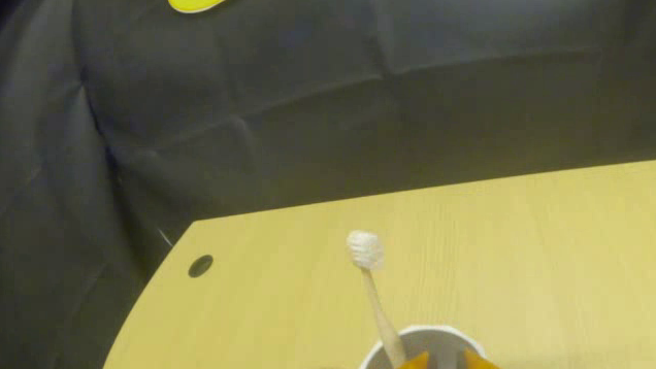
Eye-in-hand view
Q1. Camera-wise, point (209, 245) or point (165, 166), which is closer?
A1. Point (209, 245).

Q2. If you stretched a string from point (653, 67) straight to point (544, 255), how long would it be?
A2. About 37.1 cm.

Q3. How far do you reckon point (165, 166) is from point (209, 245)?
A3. About 27.2 cm.

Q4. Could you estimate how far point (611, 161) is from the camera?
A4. About 37.9 cm.

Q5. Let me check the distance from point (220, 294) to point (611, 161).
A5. About 64.7 cm.

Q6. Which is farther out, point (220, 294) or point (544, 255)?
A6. Point (220, 294).

